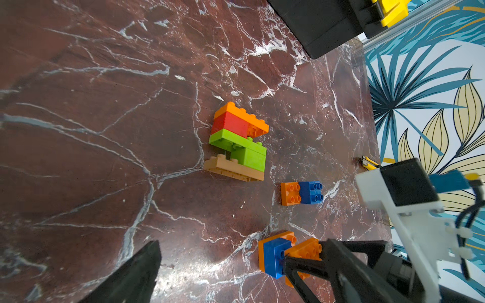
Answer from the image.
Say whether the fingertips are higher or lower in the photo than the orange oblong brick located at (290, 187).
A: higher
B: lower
B
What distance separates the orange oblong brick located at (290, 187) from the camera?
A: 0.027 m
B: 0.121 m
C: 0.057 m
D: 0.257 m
D
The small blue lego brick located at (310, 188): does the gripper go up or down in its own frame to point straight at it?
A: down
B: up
A
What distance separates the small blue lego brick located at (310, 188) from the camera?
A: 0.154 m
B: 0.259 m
B
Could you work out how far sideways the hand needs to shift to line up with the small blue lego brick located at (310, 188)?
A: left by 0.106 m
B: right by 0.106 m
B
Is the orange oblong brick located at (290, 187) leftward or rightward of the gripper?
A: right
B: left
A
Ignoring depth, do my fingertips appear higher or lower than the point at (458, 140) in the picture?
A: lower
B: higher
A
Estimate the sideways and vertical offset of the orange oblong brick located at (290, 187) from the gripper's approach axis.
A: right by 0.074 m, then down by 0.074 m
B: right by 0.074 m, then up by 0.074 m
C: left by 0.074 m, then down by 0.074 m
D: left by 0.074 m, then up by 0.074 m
A
